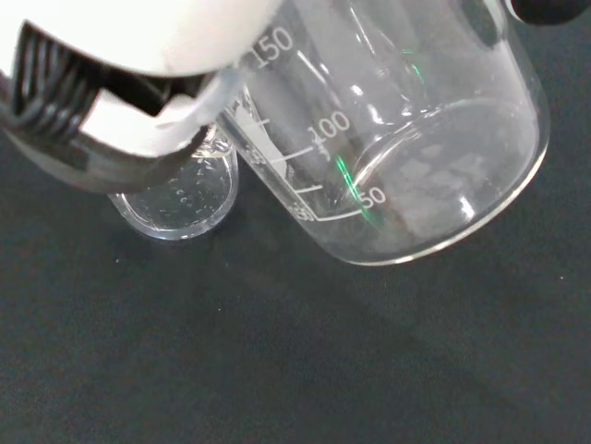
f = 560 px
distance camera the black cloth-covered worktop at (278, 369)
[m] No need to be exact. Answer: 0.27 m.
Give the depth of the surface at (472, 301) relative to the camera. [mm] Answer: 286 mm.
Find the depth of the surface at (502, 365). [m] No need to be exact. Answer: 0.28 m.
